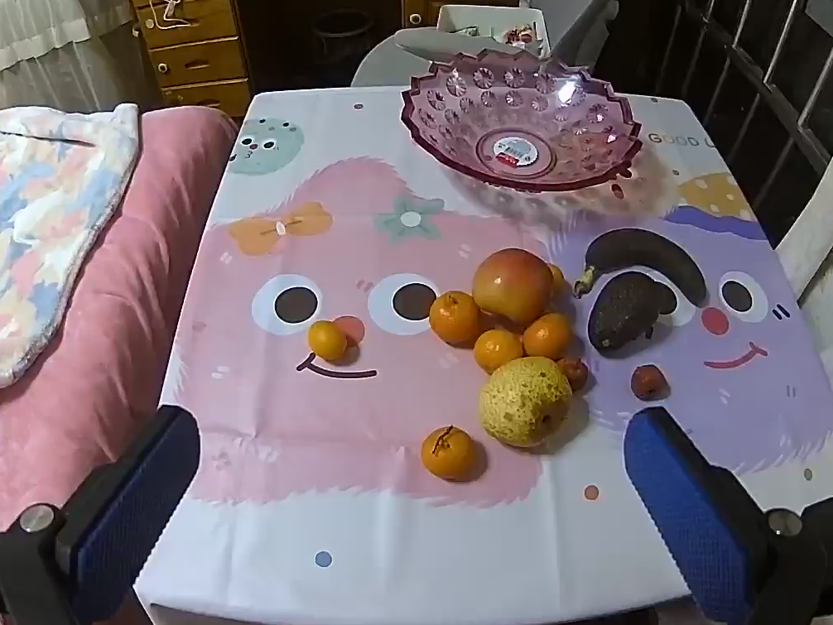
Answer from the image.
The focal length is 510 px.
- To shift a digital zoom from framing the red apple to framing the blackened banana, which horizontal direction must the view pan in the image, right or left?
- right
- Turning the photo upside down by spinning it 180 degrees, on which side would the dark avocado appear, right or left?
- left
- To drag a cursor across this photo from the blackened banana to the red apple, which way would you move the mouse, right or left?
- left
